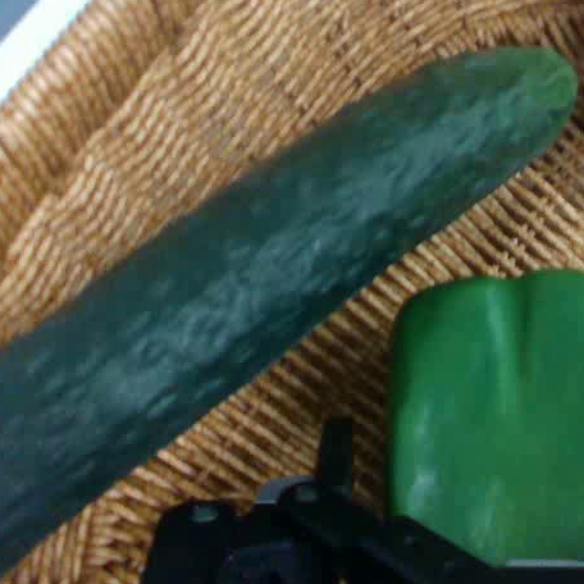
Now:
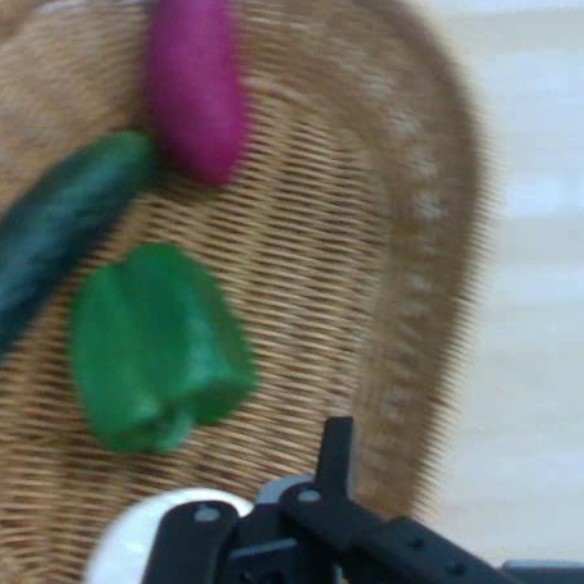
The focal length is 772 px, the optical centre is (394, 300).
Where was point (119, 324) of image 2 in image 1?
[503, 406]
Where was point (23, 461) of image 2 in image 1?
hidden
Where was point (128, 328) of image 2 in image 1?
[519, 422]
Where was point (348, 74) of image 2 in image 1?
out of view
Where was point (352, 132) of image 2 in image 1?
out of view
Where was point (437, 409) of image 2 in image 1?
out of view
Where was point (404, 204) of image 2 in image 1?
out of view
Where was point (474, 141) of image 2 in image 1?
out of view
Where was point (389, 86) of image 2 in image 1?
out of view
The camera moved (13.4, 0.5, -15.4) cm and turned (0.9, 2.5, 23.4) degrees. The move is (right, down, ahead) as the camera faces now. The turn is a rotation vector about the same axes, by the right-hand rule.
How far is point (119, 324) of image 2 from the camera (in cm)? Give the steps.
Match in image 1: (503, 406)
Lens distortion: small
With the camera's turn undone = (503, 406) rotated by (-0.9, -2.5, -23.4) degrees = (505, 372)
Shift in x = 505 - 119 = 386 px
Pixels from centre = 505 - 394 = 111 px
Depth = (focal length * move right - pixels from centre * move ahead) / shift = (772 * 13.4 - 111 * (-15.4)) / 386 = (10344.8 - (-1709.4)) / 386 = 12054.2 / 386 = 31.2 cm
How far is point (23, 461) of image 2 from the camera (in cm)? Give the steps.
Match in image 1: hidden, so can't triangulate
Depth by eye: about 35.9 cm
